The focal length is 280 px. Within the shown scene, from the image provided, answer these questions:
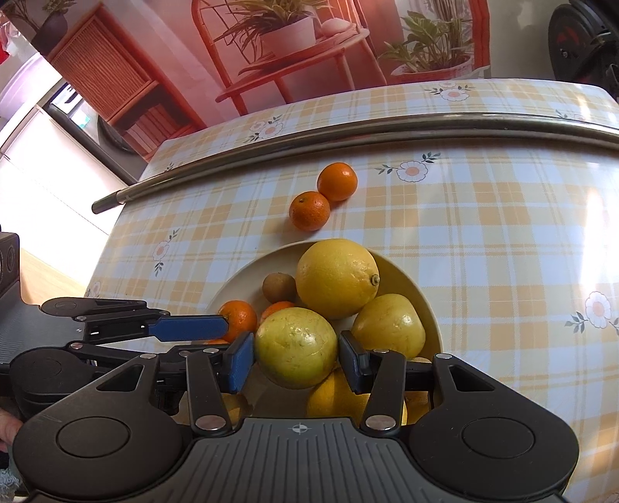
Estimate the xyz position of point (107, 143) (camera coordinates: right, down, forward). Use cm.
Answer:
(-87.8, -59.3, 104.3)

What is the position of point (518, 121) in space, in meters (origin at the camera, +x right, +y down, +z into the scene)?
(0.226, -0.151, 0.198)

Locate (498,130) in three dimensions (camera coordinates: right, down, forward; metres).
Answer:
(0.205, -0.141, 0.214)

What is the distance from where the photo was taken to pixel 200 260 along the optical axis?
1.029 feet

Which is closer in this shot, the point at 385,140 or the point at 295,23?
the point at 385,140

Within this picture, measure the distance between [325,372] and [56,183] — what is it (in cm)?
134.2

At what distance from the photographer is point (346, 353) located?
0.116m

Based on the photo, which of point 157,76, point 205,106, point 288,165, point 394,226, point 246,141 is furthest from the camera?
point 205,106

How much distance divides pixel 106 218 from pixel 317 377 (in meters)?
1.380

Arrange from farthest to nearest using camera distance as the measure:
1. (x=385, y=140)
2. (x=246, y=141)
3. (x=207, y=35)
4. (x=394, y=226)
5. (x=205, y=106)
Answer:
1. (x=205, y=106)
2. (x=207, y=35)
3. (x=246, y=141)
4. (x=385, y=140)
5. (x=394, y=226)

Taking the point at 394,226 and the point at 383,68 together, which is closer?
the point at 394,226

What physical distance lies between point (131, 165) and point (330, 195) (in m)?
1.326

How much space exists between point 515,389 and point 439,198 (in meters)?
0.171

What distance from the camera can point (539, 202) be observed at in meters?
0.183

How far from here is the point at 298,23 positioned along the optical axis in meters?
0.514

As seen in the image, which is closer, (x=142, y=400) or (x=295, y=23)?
(x=142, y=400)

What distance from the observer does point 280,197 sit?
0.308 m

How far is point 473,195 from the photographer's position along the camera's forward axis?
21.6 cm

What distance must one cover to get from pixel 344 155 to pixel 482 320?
222 millimetres

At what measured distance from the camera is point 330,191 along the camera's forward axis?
0.850 feet

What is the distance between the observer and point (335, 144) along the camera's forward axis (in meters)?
0.294

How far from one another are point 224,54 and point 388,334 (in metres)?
0.723

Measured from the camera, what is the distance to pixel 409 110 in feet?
0.981
